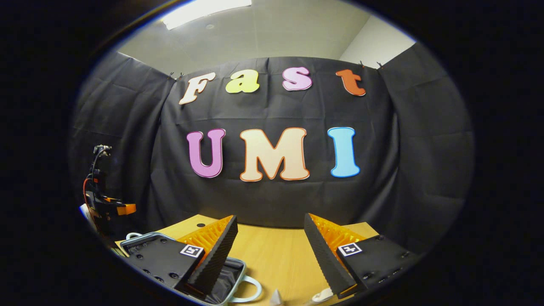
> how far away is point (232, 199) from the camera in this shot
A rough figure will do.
73 centimetres
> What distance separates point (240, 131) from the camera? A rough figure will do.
74 centimetres
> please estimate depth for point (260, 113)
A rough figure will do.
75 centimetres
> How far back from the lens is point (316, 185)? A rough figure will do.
68 centimetres
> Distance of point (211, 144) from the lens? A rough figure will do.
73 centimetres
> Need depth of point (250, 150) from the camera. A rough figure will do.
73 centimetres
